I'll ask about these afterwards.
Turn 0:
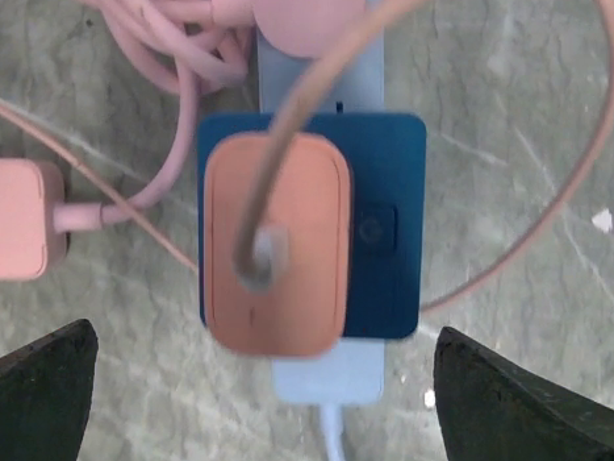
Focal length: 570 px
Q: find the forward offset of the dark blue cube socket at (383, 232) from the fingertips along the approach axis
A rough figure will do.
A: approximately 18mm
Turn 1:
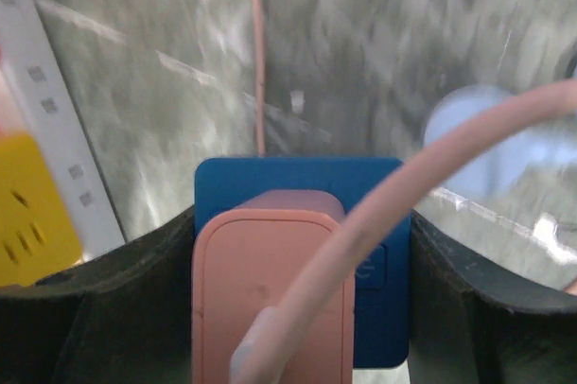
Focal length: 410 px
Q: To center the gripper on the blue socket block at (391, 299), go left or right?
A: right
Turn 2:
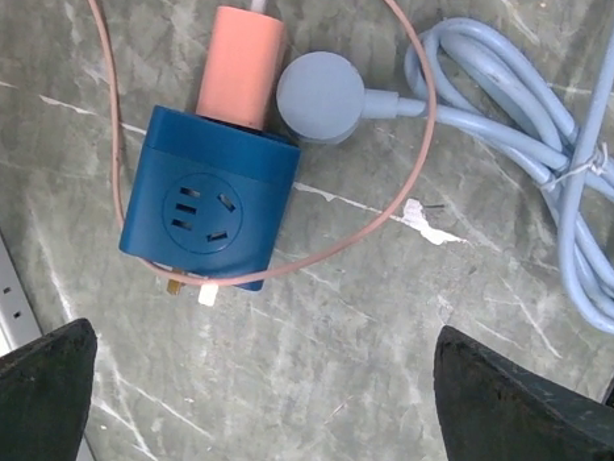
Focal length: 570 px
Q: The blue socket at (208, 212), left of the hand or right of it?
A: left
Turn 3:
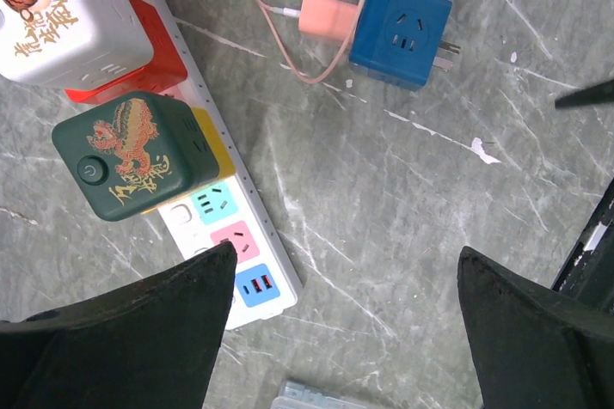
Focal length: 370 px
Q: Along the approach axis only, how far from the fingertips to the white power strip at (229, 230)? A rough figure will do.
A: approximately 106mm
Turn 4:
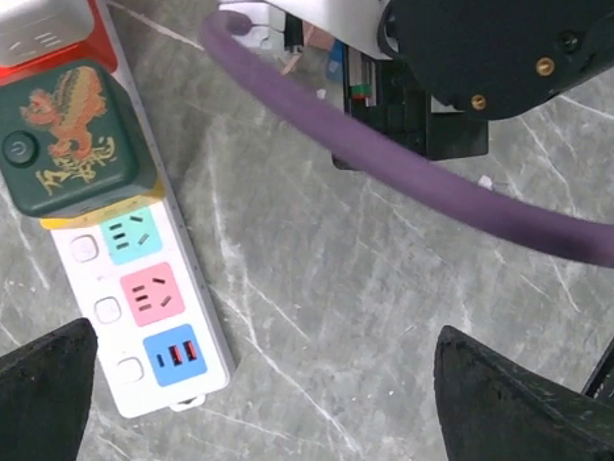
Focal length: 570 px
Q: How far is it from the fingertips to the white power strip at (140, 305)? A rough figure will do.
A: approximately 233mm
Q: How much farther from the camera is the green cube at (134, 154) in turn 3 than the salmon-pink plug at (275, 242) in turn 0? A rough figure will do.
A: 87mm
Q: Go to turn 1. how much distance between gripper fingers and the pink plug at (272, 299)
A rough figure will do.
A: approximately 65mm
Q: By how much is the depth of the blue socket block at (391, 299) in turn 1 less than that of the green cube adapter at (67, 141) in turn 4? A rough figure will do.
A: 127mm
